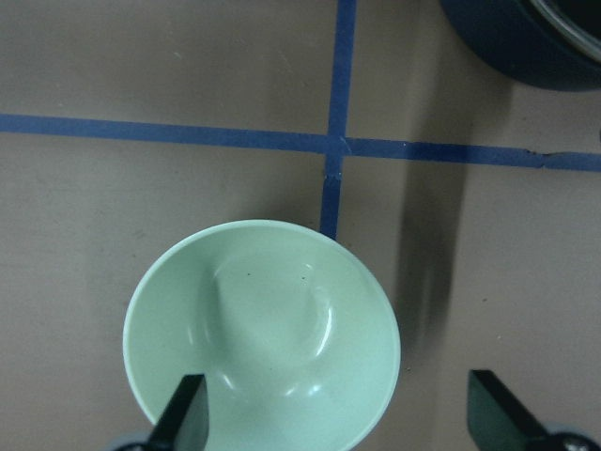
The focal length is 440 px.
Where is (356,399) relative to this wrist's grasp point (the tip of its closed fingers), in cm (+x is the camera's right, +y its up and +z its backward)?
(1.7, -3.4, -7.0)

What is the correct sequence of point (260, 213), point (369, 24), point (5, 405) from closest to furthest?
point (369, 24), point (260, 213), point (5, 405)

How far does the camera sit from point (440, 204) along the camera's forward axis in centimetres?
24.6

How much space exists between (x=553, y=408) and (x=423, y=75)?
0.22m

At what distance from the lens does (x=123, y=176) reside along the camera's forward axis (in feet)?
0.83

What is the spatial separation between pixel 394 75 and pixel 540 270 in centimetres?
13.9

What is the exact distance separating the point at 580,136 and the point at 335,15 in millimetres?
147

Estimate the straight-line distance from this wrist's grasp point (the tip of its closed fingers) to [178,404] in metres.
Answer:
0.06

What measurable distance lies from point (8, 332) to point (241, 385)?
0.15 m

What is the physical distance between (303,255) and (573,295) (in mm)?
159

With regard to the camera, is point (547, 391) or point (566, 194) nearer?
point (566, 194)

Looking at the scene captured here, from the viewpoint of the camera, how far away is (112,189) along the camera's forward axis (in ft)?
0.83

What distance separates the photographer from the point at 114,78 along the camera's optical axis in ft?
0.79

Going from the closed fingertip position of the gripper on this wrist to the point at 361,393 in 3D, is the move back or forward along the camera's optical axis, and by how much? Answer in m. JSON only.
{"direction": "forward", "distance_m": 0.068}

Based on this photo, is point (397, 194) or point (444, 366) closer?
point (397, 194)

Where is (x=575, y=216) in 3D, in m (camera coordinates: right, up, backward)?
(0.153, 0.005, -0.244)

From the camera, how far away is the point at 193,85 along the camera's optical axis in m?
0.24

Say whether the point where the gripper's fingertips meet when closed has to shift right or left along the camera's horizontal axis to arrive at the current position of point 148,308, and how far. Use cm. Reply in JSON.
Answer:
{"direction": "left", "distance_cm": 8.9}

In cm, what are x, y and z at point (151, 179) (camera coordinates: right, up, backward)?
(-8.7, 2.6, -25.2)

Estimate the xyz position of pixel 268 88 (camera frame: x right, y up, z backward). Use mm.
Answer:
(-19, 74, -237)

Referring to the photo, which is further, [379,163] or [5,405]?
[5,405]

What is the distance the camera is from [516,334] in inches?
10.27

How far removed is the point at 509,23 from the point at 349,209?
118 millimetres

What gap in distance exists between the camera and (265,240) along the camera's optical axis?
236 millimetres

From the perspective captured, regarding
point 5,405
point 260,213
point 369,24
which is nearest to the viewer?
point 369,24

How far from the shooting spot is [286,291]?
260 mm

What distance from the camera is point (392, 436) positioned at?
0.28 meters
